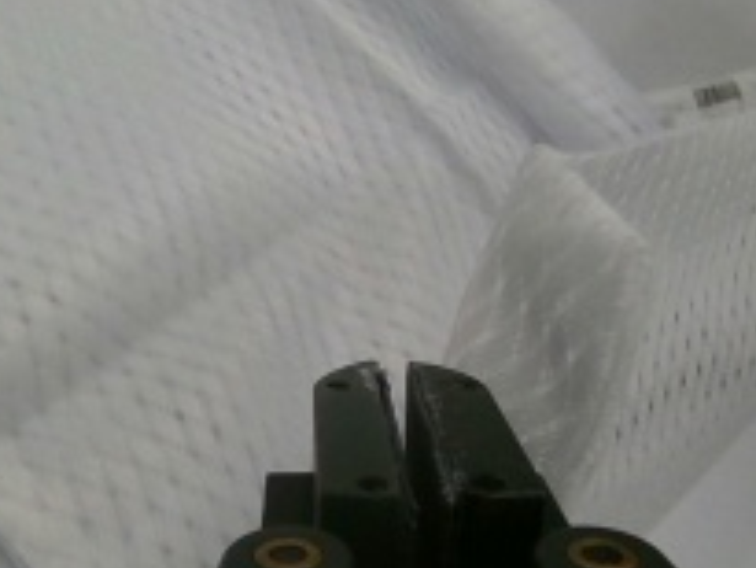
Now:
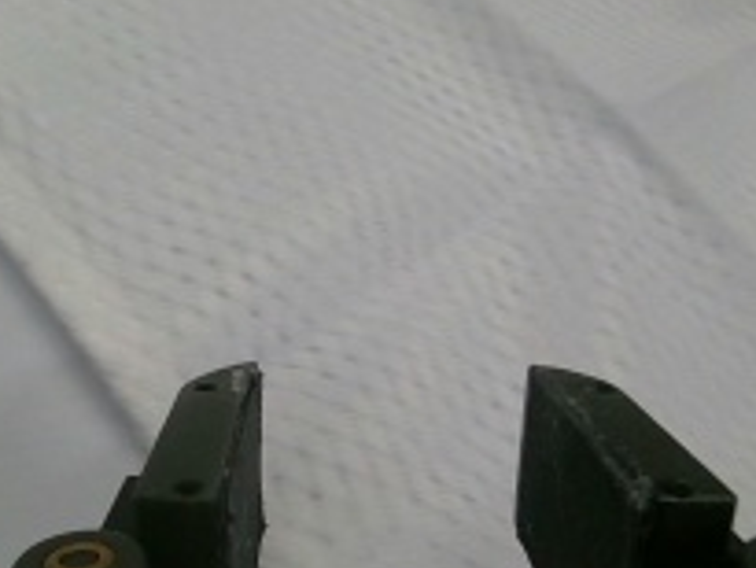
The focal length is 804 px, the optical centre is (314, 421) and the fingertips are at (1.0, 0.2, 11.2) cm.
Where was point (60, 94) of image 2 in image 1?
out of view
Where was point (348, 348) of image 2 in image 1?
[162, 370]
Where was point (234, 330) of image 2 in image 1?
[38, 358]
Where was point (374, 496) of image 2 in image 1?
[181, 534]
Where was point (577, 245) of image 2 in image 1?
[387, 258]
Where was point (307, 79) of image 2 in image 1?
[115, 75]
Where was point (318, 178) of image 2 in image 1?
[128, 186]
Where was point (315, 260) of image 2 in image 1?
[125, 275]
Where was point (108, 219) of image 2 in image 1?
out of view
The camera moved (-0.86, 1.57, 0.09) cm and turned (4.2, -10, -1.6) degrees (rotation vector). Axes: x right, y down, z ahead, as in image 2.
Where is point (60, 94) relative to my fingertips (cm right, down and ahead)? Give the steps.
In image 1: out of view, so can't triangulate
Estimated depth: about 16.5 cm
Right of the camera = (x - centre x) * depth / focal length = (60 - 314) * 16.5 / 804 = -5.2 cm
Down from the camera = (y - centre y) * depth / focal length = (94 - 421) * 16.5 / 804 = -6.7 cm
Offset = (right, down, depth) - fingertips = (-5.2, -6.7, 16.5) - (1.0, 0.2, 11.2) = (-6.2, -6.9, 5.3) cm
Is that point where the fingertips would close? no
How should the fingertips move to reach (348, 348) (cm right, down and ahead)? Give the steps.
In image 1: (162, 370)
Lens distortion: small
Without the rotation = (162, 370) rotated by (-4.2, 10, 1.6) degrees = (305, 427)
Disparity in y = 427 - 348 = 79 px
Pixels from centre = 427 - 421 = 6 px
Depth = (focal length * move down - pixels from centre * move ahead) / disparity = (804 * 1.57 - 6 * 0.09) / 79 = (1262.28 - 0.54) / 79 = 1261.74 / 79 = 16.0 cm
Right of the camera = (x - centre x) * depth / focal length = (348 - 314) * 16.0 / 804 = 0.7 cm
Down from the camera = (y - centre y) * depth / focal length = (348 - 421) * 16.0 / 804 = -1.5 cm
Offset = (right, down, depth) - fingertips = (0.7, -1.5, 16.0) - (1.0, 0.2, 11.2) = (-0.3, -1.7, 4.8) cm
Is that point where the fingertips would close? no
